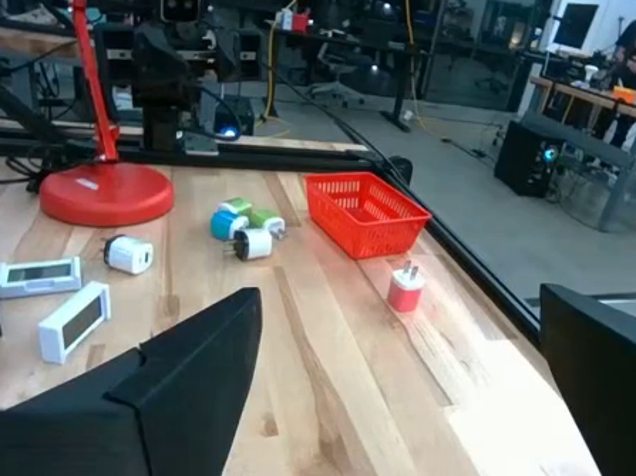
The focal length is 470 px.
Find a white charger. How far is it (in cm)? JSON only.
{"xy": [128, 250], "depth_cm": 44.7}
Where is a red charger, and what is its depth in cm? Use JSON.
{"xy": [406, 286], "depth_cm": 47.5}
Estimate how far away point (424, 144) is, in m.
4.310
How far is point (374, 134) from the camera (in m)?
4.274
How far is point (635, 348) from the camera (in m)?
0.074
